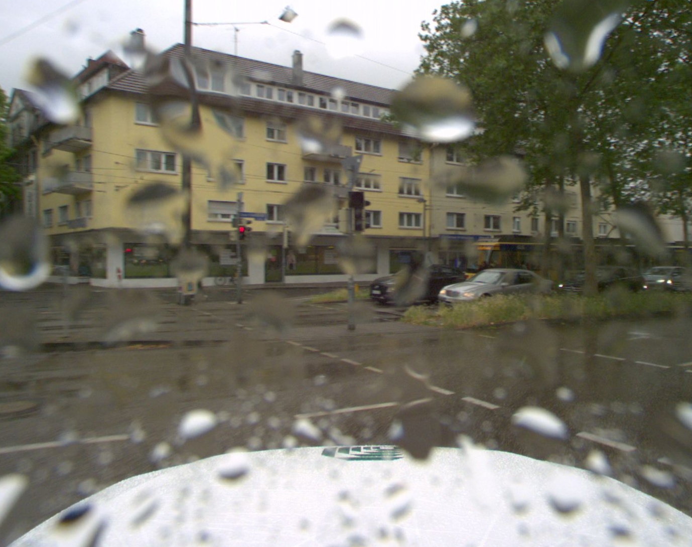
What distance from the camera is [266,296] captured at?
22.1 metres

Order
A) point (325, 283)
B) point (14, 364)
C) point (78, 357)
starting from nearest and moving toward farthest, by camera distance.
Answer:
point (14, 364) < point (78, 357) < point (325, 283)

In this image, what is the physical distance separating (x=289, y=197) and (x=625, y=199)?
25.5 meters

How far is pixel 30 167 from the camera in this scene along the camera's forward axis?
129ft

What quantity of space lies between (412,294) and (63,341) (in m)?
11.8

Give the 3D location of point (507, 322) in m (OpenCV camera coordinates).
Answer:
(4.13, 1.23, 12.46)

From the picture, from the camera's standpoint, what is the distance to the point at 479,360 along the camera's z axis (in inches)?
312

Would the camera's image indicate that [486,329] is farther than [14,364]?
Yes

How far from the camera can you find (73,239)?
3229 cm

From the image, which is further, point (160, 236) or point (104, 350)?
point (160, 236)

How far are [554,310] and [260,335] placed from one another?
27.0ft

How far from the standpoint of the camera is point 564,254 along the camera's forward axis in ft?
106

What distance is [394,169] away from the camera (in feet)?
125

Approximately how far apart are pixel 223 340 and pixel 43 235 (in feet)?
111

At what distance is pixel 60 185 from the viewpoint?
30226 mm

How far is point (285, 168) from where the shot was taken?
110 feet

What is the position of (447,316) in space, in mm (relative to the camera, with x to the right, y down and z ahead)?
(2567, 1053, 12318)

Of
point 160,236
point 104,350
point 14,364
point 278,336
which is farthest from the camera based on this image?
point 160,236

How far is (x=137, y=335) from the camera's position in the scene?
9631 millimetres

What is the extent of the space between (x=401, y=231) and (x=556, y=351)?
30422 mm

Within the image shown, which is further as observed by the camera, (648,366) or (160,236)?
(160,236)

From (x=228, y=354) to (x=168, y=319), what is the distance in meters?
5.45

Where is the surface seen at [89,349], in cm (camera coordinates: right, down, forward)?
(-440, 129, 850)
